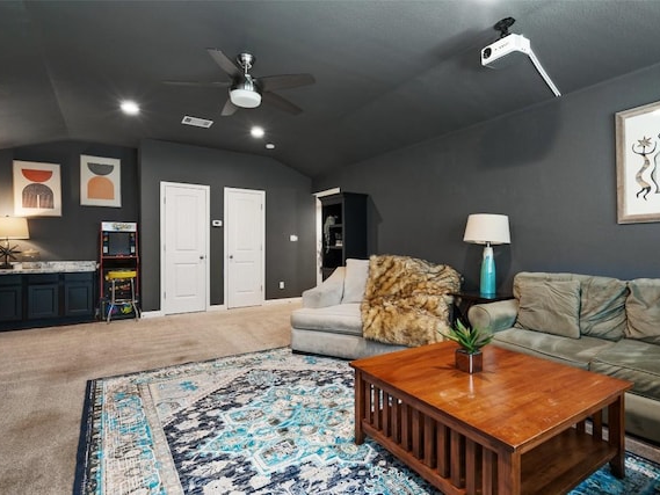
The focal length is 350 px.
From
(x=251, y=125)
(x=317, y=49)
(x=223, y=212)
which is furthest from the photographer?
(x=223, y=212)

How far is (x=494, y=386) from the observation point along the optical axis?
1.62 m

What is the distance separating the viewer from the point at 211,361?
11.1 feet

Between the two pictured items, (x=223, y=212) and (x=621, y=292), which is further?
(x=223, y=212)

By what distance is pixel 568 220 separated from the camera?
3.06 meters

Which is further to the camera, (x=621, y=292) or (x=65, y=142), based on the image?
(x=65, y=142)

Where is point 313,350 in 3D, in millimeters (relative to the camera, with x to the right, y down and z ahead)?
(-158, 1029, 3465)

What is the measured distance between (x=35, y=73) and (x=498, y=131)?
448 cm

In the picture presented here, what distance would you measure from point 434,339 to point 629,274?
160 centimetres

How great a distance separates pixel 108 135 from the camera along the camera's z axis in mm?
5240

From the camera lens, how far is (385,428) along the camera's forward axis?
70.9 inches

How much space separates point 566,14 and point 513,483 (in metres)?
2.72

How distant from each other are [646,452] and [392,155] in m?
4.06

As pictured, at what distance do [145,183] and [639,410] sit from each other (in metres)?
6.14

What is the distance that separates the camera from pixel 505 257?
3561mm

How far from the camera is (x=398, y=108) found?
3.90 m

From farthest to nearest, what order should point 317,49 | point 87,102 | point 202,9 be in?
point 87,102 > point 317,49 > point 202,9

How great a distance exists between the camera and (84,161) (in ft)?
18.4

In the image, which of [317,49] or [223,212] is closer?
[317,49]

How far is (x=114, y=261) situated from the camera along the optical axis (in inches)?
217

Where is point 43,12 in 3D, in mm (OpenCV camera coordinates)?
(-1943, -1599, 2404)

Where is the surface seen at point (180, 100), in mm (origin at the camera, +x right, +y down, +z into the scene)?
(-1685, -1662, 3961)

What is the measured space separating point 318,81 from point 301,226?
12.4 feet
